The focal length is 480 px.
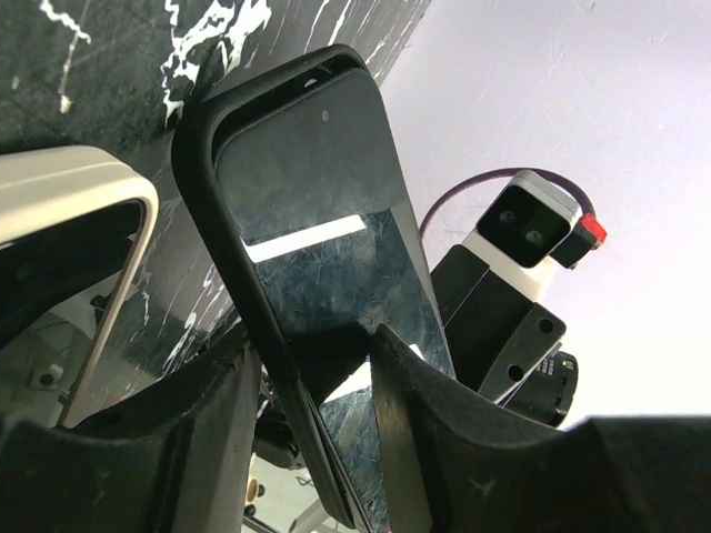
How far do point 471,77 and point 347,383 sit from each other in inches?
21.09

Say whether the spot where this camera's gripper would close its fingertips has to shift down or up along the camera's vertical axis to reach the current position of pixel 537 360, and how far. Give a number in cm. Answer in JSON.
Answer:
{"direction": "down", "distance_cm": 2.9}

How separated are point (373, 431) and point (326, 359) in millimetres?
40

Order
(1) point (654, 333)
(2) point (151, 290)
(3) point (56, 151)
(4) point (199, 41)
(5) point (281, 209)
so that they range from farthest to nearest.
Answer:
1. (1) point (654, 333)
2. (2) point (151, 290)
3. (5) point (281, 209)
4. (4) point (199, 41)
5. (3) point (56, 151)

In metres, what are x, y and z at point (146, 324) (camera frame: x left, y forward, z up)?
(0.081, 0.179, -0.022)

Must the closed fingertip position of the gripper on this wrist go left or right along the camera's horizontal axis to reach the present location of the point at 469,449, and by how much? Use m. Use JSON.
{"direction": "right", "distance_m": 0.025}

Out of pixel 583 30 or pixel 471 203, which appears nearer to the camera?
pixel 583 30

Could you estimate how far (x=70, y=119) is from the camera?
0.219 ft

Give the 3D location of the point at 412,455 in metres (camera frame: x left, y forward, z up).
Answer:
(-0.009, 0.075, -0.030)

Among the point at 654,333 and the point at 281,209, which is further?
the point at 654,333

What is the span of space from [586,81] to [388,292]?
53.6 cm

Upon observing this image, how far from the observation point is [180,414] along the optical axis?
73mm

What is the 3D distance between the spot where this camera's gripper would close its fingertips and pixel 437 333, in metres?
0.059

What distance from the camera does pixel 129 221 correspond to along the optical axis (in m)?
0.075

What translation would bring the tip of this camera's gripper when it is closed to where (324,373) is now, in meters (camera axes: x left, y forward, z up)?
(-0.004, -0.011, -0.012)

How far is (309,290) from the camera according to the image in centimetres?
13.0

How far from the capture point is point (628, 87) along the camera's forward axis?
1.871 ft

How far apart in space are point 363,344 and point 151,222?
8.6 centimetres

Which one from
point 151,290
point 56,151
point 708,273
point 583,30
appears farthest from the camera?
point 708,273

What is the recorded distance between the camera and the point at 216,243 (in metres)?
0.108

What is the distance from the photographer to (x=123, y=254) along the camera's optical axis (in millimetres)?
83

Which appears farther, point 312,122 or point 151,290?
point 151,290

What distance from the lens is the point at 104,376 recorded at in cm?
16.6

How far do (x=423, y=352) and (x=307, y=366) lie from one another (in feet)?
0.207

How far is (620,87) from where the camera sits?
1.875 feet

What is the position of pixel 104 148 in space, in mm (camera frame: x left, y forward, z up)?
(43, 80, 20)

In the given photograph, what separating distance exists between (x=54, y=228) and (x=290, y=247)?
0.069 meters
